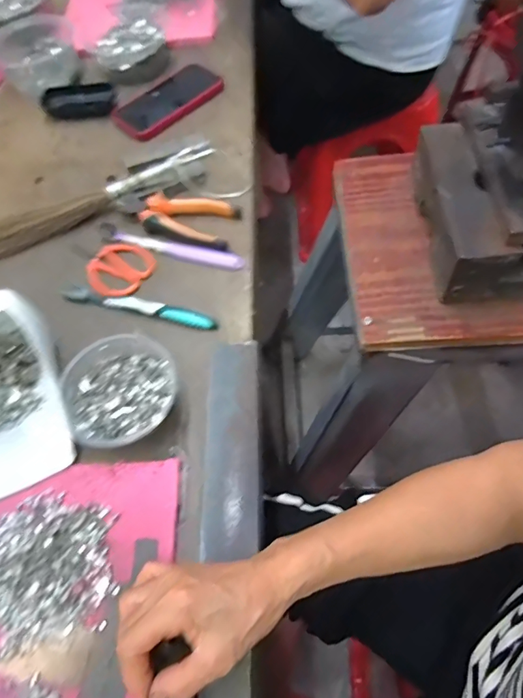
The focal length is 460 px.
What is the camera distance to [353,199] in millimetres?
615

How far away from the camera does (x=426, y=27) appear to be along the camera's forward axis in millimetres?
850

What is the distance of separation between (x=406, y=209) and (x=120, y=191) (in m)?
0.36

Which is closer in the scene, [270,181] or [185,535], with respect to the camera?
[185,535]

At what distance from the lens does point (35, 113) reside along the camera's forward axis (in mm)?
690

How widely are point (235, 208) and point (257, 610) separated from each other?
431mm

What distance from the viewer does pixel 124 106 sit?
26.91 inches

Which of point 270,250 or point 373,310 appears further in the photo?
point 270,250

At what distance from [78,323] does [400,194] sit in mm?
443

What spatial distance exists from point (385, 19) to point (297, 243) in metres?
0.64

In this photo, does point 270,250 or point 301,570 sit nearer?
point 301,570

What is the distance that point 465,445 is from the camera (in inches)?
42.44

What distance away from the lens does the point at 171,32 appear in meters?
0.75

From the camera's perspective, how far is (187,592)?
30.8cm

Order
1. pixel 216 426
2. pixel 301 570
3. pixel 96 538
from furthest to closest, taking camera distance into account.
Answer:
pixel 216 426 → pixel 96 538 → pixel 301 570

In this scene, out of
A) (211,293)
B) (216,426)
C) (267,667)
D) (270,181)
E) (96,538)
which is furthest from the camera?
(270,181)

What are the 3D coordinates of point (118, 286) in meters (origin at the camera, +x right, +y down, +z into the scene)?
(-0.165, -0.072, 0.532)

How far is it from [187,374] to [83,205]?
0.28 metres

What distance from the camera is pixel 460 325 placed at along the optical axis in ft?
1.66

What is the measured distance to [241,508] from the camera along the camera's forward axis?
402mm

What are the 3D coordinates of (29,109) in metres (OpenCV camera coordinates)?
(-0.351, -0.361, 0.695)

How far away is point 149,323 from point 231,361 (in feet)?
0.34

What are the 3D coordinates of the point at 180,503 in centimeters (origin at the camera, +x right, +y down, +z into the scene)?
(-7.1, 13.6, 40.6)
